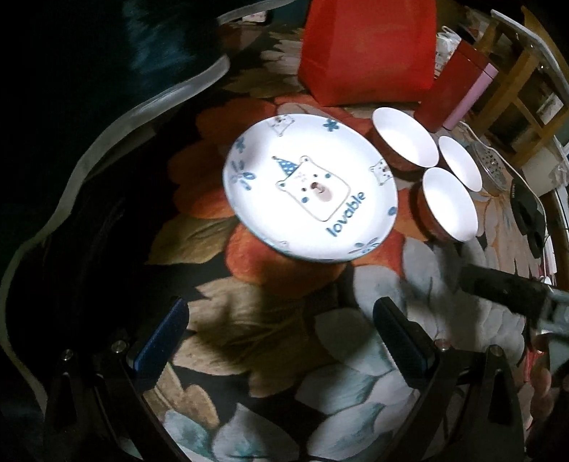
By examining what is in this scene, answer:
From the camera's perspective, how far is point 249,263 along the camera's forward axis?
8.39 inches

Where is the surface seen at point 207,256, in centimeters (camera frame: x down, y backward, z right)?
(2.5, -20.9, -7.7)

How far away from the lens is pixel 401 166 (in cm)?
25.7

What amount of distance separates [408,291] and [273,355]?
16.7 centimetres

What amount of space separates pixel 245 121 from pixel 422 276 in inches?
12.34

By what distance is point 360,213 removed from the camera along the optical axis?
0.241 meters

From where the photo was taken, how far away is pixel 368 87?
289 millimetres

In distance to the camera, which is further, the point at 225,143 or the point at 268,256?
the point at 225,143

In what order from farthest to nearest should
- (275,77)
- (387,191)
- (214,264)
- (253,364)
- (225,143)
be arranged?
(275,77) > (225,143) > (387,191) > (214,264) > (253,364)

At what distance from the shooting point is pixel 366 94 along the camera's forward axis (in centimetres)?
30.5

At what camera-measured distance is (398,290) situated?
0.732 feet

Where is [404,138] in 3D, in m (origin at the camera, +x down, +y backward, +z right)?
(-0.146, -0.287, 0.188)

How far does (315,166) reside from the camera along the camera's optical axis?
257mm

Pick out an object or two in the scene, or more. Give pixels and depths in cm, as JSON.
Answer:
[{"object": "flowered desk", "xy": [270, 341], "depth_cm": 18.7}]

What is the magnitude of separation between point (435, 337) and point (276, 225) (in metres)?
0.241

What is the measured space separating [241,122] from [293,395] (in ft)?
1.105

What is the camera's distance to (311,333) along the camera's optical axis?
19.5 cm

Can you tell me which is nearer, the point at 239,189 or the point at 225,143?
the point at 239,189
